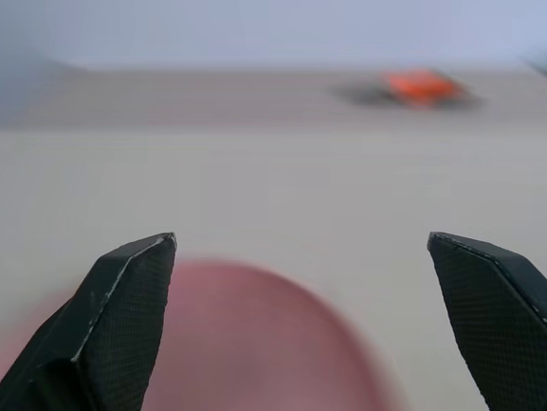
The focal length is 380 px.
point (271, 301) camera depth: 216 mm
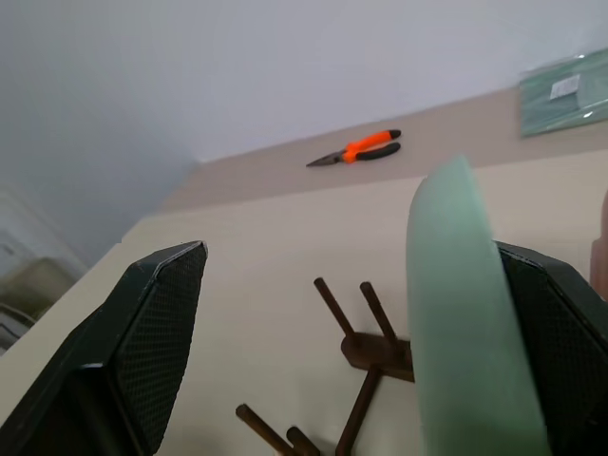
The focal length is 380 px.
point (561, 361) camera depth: 64 mm
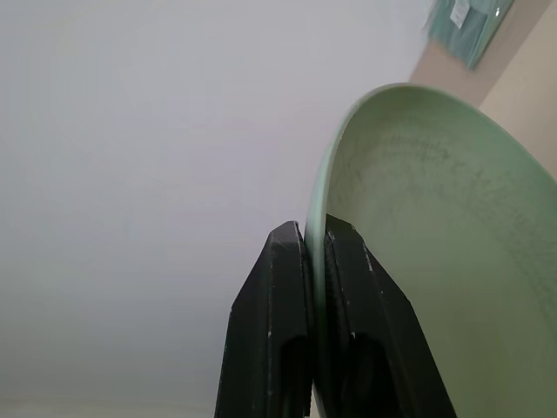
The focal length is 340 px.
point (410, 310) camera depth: 64 mm
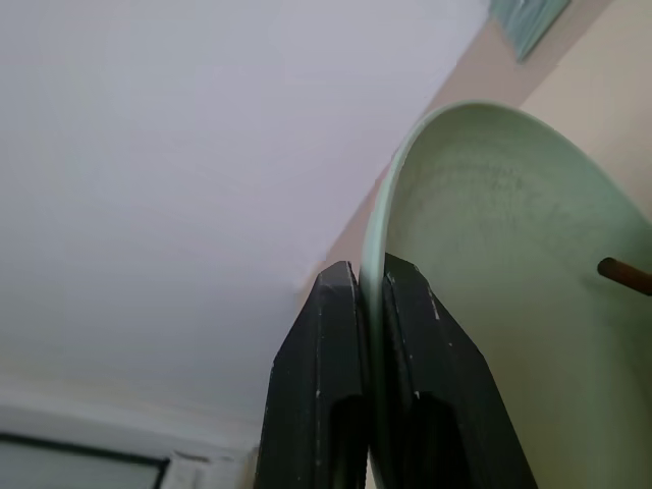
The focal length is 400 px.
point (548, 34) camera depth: 394 mm
